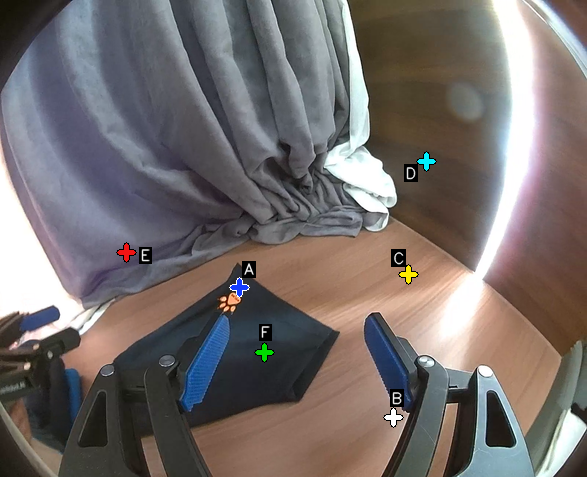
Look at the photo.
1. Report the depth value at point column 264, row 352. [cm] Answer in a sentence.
The z-distance from the camera to point column 264, row 352 is 28.2 centimeters.
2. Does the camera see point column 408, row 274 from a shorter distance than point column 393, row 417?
No
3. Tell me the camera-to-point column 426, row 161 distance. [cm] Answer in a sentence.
In this image, the depth of point column 426, row 161 is roughly 32.4 centimeters.
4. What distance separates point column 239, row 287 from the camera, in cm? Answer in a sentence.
The camera is separated from point column 239, row 287 by 38.8 centimeters.
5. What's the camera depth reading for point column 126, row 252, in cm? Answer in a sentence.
From the lens, point column 126, row 252 is about 37.1 centimeters away.
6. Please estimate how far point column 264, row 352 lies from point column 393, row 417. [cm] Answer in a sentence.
Taking depth into account, point column 264, row 352 and point column 393, row 417 are 18.8 centimeters apart.
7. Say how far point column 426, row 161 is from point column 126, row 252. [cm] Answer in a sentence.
Taking depth into account, point column 426, row 161 and point column 126, row 252 are 60.8 centimeters apart.
